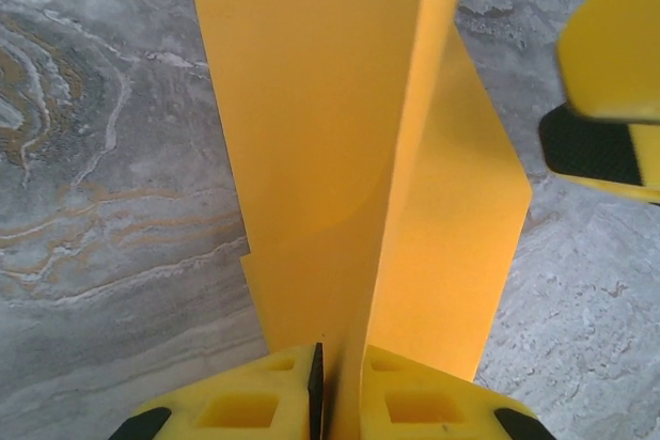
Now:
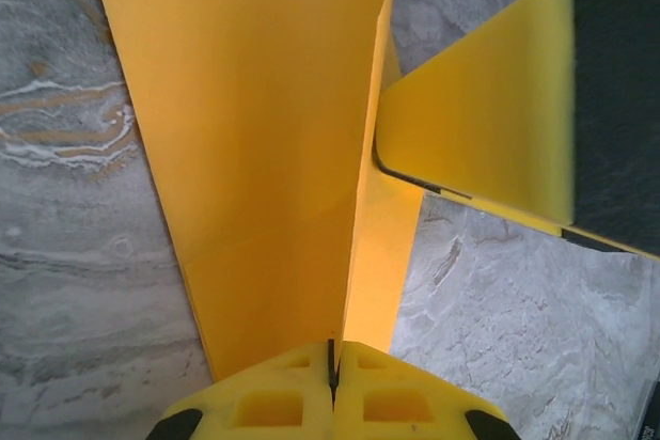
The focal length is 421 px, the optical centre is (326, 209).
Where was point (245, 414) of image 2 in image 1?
on the gripper
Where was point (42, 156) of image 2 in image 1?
out of view
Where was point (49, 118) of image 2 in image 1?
out of view
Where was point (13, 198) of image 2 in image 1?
out of view
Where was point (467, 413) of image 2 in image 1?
on the gripper
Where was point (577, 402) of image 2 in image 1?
out of view
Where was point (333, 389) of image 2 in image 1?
on the gripper
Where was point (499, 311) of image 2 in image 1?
[538, 320]
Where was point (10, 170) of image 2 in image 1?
out of view
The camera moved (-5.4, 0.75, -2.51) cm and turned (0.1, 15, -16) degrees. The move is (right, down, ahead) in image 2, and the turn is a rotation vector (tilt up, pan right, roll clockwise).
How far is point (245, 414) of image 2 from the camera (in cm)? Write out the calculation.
In image 1: it moves with the camera, so can't triangulate
Depth ~ 6.9 cm
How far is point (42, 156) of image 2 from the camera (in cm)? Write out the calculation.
In image 1: out of view, so can't triangulate
Depth ~ 7.2 cm
